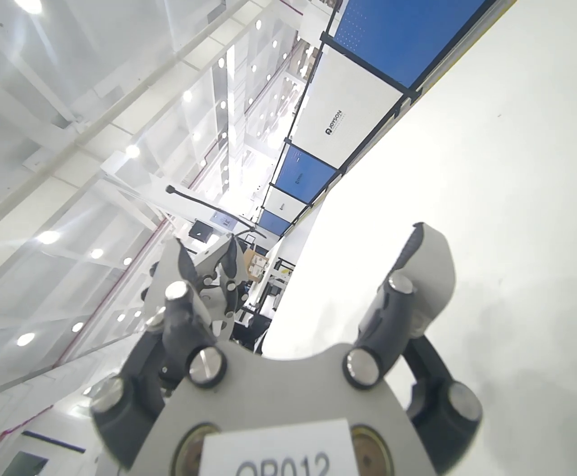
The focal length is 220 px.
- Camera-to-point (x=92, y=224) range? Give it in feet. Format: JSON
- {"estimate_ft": 18.9}
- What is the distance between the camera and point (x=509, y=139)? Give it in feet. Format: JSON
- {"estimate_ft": 0.6}
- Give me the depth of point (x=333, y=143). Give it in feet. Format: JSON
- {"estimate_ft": 9.7}
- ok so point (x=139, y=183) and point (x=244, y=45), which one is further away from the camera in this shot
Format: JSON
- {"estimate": "point (x=244, y=45)"}
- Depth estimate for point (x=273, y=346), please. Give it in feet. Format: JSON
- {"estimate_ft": 1.7}
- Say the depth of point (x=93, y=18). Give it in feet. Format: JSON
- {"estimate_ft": 14.3}
